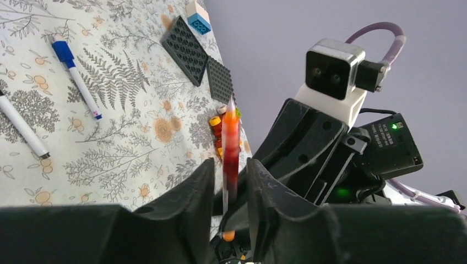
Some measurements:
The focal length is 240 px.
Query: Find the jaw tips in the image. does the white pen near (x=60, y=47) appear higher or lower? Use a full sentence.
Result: The white pen near (x=60, y=47) is higher in the image.
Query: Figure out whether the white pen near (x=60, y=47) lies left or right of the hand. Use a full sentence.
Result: To line up with the white pen near (x=60, y=47), the gripper must shift left.
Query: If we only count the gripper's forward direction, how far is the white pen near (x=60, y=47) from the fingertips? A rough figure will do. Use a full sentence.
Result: Along where the gripper points, the separation between its tips and the white pen near (x=60, y=47) is 19 cm.
